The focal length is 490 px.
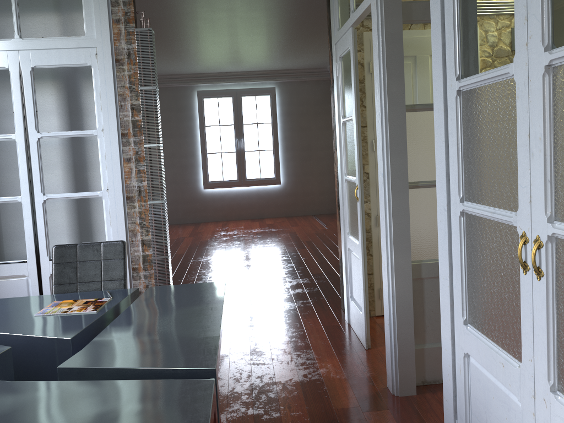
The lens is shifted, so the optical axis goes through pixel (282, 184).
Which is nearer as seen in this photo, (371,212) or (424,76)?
(424,76)

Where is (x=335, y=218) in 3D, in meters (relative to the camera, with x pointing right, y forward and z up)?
(1.04, 9.48, -0.67)

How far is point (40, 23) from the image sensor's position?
3.66 meters

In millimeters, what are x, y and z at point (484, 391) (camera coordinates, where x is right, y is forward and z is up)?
(698, 1682, -716)

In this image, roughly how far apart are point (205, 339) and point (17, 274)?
2.12m

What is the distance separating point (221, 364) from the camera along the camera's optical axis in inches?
128

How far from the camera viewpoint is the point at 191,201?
1000 centimetres

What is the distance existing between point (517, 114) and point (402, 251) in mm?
1418

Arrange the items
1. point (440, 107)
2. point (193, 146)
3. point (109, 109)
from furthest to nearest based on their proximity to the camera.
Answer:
point (193, 146), point (109, 109), point (440, 107)

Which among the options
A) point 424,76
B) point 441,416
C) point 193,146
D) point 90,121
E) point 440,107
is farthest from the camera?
point 193,146

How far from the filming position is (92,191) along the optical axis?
377 cm

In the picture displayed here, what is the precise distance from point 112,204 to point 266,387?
162cm

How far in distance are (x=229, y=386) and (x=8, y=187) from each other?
89.4 inches

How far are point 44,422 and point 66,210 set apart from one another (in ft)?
8.50

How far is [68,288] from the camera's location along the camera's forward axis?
285cm

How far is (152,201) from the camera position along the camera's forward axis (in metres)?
3.42

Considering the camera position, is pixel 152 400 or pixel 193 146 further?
pixel 193 146

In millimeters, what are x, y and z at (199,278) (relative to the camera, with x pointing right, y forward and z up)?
(-937, 5514, -1071)

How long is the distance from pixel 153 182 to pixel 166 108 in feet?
22.1

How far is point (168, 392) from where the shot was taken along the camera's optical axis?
1544mm

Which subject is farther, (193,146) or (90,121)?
(193,146)

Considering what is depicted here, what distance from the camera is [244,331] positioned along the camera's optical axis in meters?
3.83

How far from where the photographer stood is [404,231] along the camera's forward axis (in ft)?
8.70
